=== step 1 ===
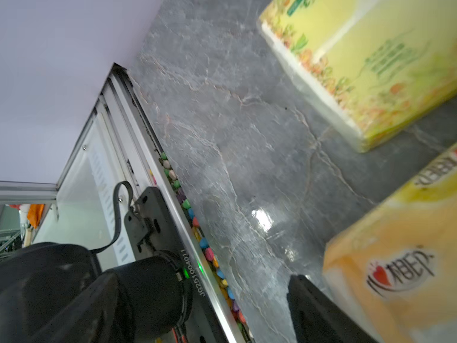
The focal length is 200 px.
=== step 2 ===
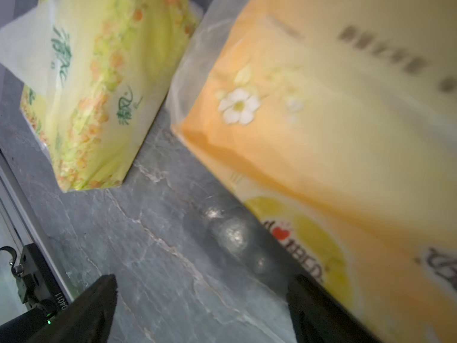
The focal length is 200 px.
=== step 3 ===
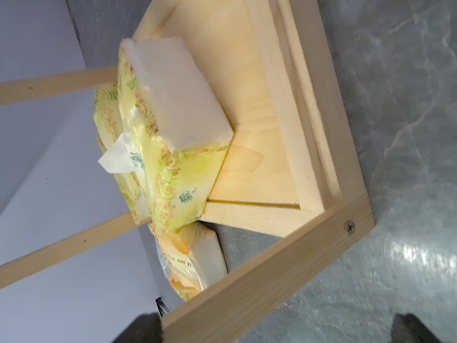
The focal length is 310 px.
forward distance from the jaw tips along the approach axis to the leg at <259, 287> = 0.03 metres.
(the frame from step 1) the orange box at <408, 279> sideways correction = Right: 0.09 metres.
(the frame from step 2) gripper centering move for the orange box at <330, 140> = Right: 0.04 metres, up: 0.07 metres.
